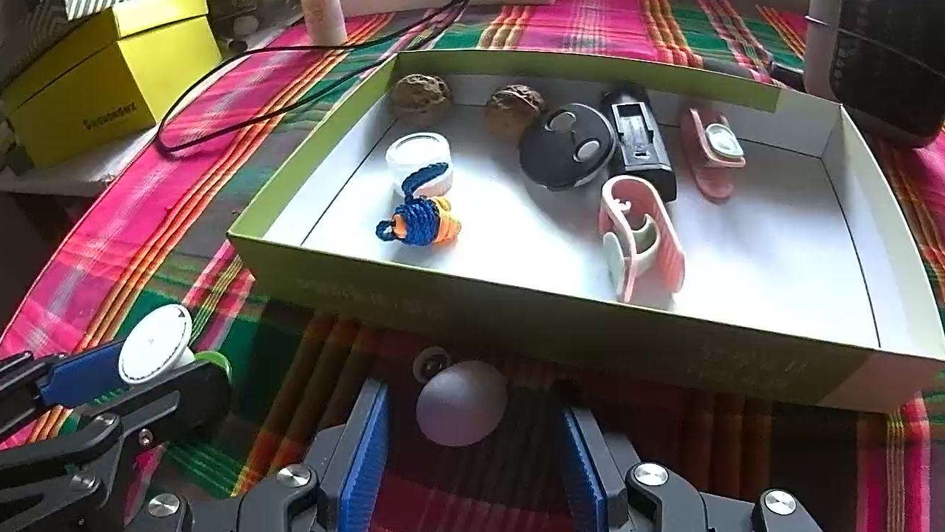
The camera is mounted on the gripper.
Operator: With the small white ball as the fixed target, is the shallow green box at (542,314) moved down or up in the image? Return JSON.
Robot: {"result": "down"}
Operator: Is the small white ball less wide than 60 mm? Return JSON.
Robot: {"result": true}
